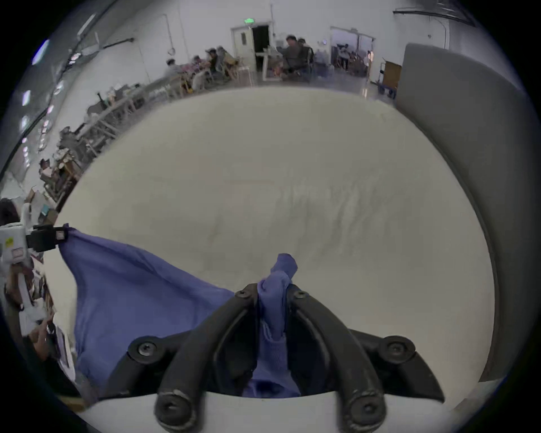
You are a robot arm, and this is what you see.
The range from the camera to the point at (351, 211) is 25.9 centimeters.
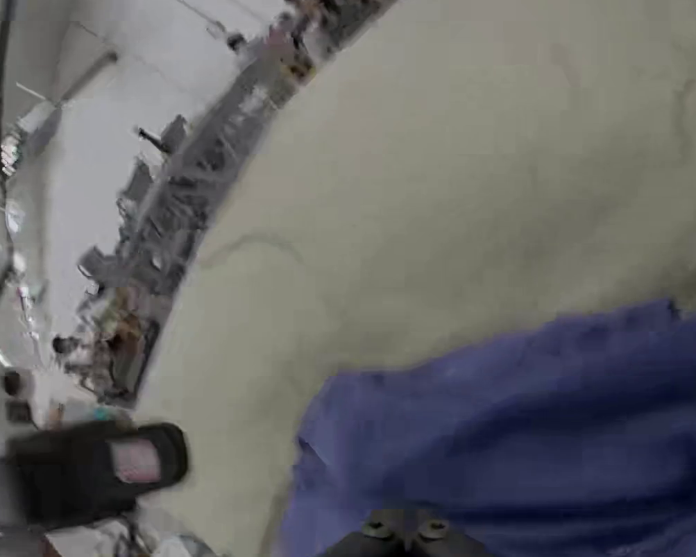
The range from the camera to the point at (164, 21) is 649.6 centimeters.
